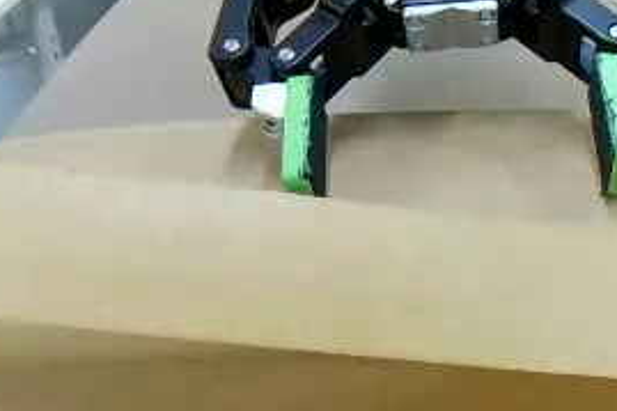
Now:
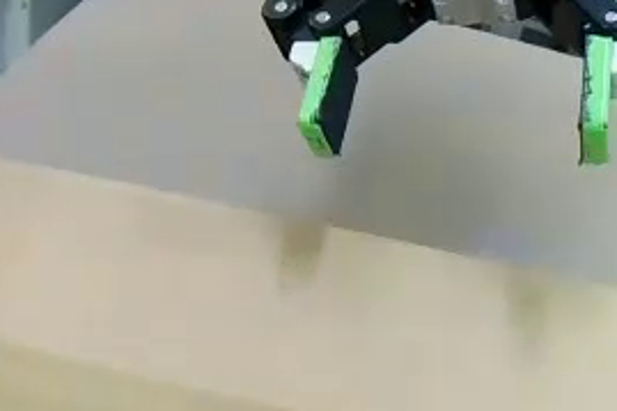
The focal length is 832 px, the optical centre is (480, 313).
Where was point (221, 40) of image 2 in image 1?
hidden
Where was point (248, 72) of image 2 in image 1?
hidden
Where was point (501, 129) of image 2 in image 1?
hidden
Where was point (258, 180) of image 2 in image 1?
hidden
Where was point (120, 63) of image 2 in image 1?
[150, 63]
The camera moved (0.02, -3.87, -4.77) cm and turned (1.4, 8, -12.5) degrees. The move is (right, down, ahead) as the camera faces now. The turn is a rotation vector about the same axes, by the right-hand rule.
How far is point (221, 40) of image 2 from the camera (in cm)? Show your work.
Same point in image 1: hidden, so can't triangulate
Depth by eye: about 66.5 cm
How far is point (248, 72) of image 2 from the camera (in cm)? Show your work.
Same point in image 1: hidden, so can't triangulate
Depth by eye: about 62.7 cm
